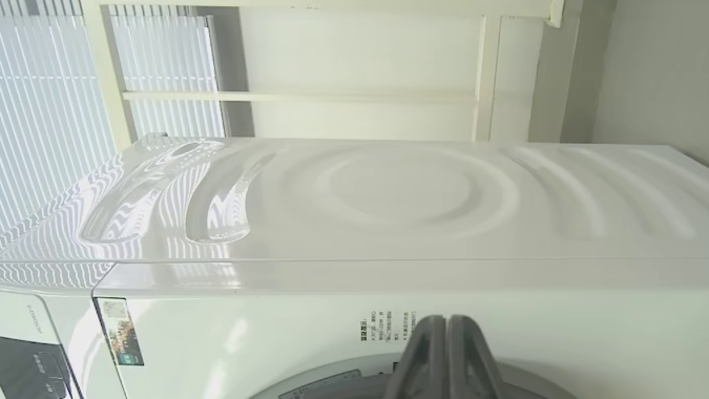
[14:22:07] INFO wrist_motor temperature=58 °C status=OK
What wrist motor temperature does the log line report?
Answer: 58 °C
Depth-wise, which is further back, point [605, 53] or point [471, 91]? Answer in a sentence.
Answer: That's point [471, 91].
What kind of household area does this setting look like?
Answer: A laundry area
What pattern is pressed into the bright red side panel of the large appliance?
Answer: The side panel is white, not red, and it has curved, ring-like shapes pressed into it.
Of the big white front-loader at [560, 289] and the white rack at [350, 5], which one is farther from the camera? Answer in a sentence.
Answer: The white rack is farther.
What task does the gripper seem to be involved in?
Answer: It seems to be approaching the round door of a washing machine, perhaps to open it or to load or unload it, though nothing is visibly held.
